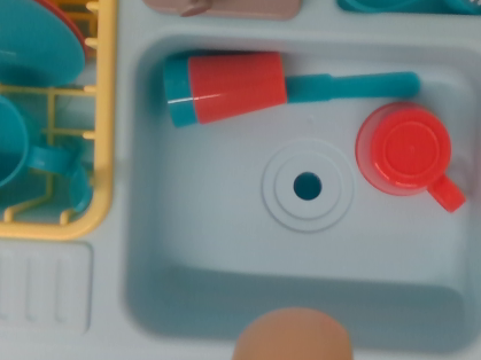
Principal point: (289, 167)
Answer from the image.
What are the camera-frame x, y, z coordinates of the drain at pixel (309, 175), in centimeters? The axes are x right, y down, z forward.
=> 1.2, 0.6, 44.4
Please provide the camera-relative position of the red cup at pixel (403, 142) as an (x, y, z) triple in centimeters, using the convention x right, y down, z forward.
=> 6.4, -1.4, 39.6
